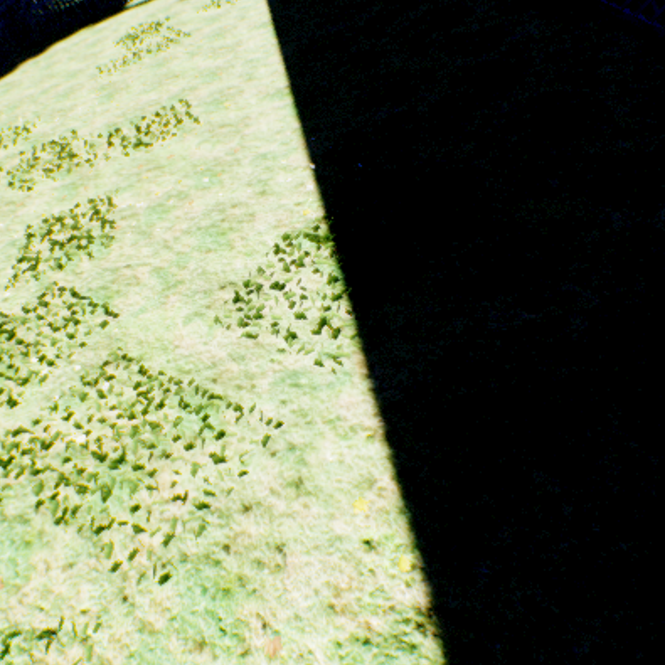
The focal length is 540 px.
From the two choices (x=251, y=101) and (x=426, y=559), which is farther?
(x=251, y=101)

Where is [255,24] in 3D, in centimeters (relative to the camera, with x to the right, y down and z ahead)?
(-177, -699, 1161)

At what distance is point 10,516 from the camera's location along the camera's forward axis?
427 cm

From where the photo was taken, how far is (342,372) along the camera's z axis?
14.6 ft

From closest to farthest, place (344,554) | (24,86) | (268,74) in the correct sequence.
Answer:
(344,554), (268,74), (24,86)

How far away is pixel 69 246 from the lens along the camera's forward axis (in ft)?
22.8

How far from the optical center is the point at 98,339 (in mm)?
5520

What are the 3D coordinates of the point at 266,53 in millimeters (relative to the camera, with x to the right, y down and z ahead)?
(-1303, -5487, 10109)

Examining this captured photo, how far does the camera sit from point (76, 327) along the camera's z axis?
5.68m

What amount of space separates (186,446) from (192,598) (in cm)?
113

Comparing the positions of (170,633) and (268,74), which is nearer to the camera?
(170,633)

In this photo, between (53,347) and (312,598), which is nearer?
(312,598)

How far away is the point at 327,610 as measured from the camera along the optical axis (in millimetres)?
3325

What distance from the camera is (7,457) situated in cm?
471

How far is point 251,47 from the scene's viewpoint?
10.6 m

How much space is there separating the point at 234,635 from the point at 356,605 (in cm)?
76

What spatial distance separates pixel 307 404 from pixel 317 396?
106mm

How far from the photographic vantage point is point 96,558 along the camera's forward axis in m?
3.86

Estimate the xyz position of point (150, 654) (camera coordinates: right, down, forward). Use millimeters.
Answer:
(-1140, 1978, 3360)

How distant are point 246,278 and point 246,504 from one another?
2.49 meters

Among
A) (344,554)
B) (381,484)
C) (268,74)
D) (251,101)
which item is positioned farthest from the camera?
(268,74)

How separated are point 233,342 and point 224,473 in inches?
54.0

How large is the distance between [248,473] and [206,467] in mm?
369
